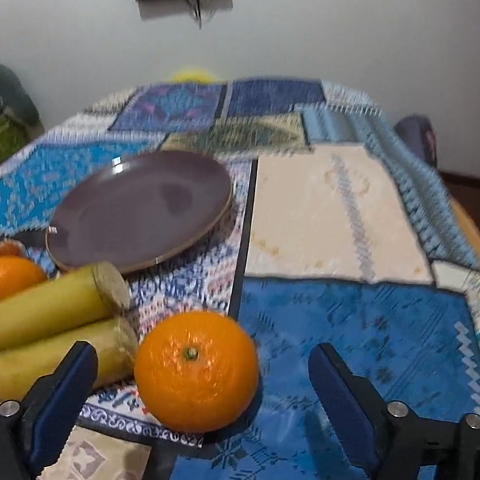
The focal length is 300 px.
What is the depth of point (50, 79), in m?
1.234
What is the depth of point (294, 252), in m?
0.243
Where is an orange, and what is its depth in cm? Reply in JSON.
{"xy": [195, 370], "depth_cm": 13.6}
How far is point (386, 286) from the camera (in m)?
0.205
